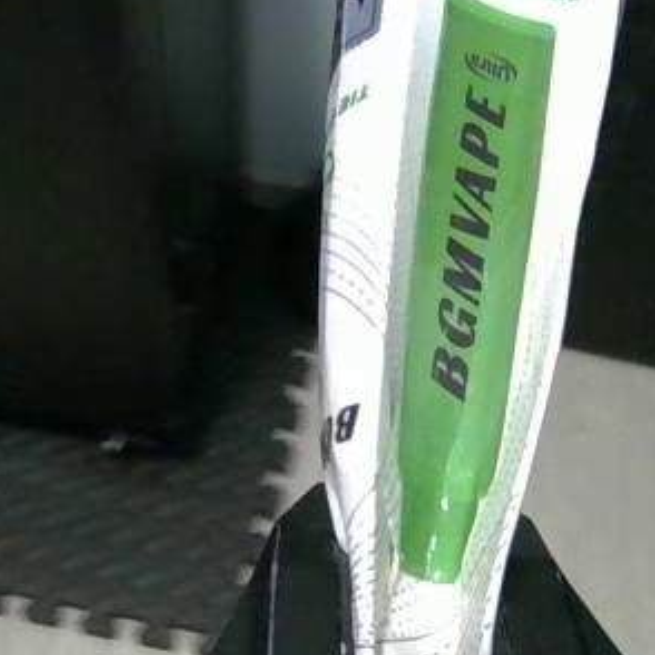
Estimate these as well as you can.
Operator: The length of the green label is what, in m? Digits only.
Robot: 0.05
Operator: Range to the green label, in m? Digits only.
Robot: 0.09
